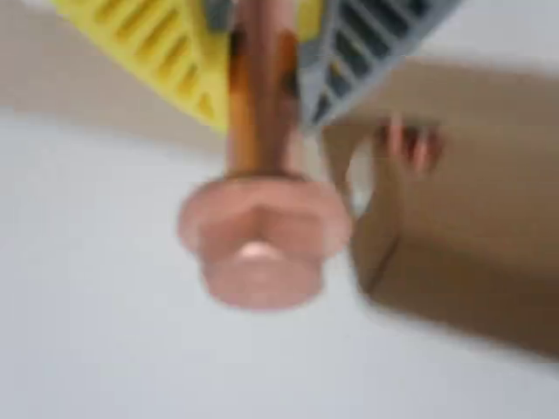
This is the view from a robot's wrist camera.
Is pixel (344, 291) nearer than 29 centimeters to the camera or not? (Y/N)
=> N
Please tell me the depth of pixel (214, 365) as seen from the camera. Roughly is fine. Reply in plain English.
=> About 45 centimeters from the camera.
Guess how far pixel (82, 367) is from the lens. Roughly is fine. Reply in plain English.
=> Maybe 47 centimeters.
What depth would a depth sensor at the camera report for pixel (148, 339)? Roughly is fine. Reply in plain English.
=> Close to 46 centimeters.
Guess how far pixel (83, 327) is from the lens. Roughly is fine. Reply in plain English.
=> Depth: 47 centimeters.
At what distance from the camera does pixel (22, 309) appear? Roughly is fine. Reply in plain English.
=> Depth: 49 centimeters.
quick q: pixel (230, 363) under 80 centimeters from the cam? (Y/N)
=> Y
